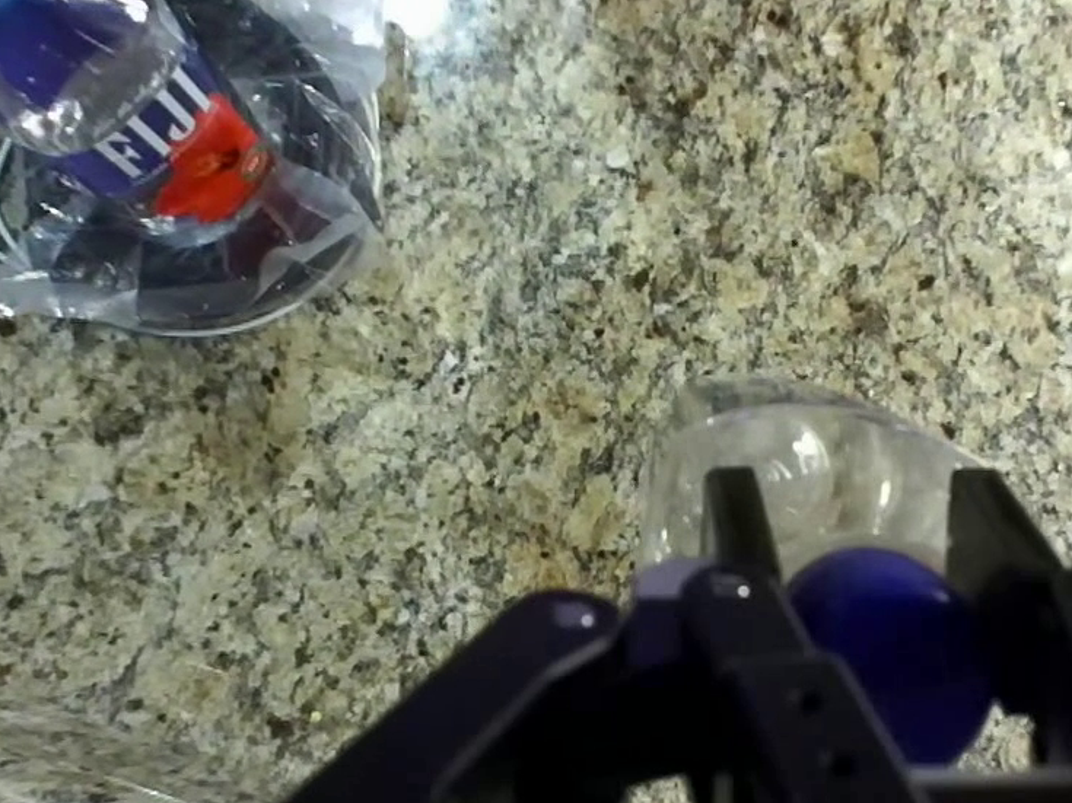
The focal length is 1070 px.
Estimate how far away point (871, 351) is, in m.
0.446
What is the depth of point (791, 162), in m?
0.453
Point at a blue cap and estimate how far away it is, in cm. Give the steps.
Location: (880, 612)
Edges: (834, 551), (977, 734)
Span in the image = sqrt((977 - 834)**2 + (734 - 551)**2) = 232 px
Physical span ~ 3.1 cm
Depth = focal length * physical span / span in the image = 1070 * 3.1 / 232 = 14.3 cm
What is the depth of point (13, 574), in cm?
41.8
